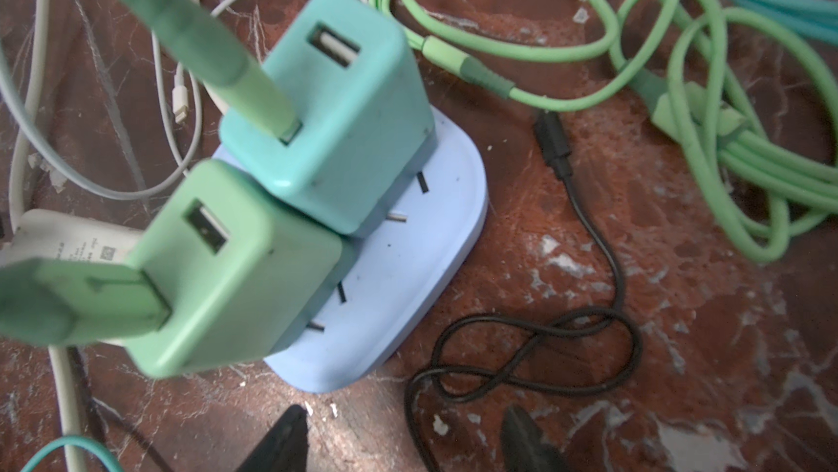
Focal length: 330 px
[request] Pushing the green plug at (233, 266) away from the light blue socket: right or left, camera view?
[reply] left
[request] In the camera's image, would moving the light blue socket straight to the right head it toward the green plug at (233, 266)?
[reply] no
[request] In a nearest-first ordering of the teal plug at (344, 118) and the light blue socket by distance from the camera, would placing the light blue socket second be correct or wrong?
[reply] correct
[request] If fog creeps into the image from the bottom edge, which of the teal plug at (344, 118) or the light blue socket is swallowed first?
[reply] the light blue socket
